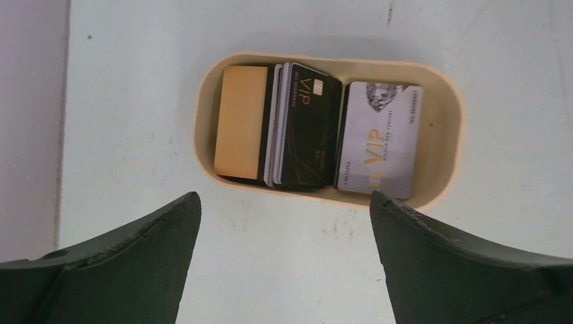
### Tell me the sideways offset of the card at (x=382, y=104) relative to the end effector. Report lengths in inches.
2.9in right

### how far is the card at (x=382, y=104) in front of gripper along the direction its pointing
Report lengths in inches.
around 3.7in

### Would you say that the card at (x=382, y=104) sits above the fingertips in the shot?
yes

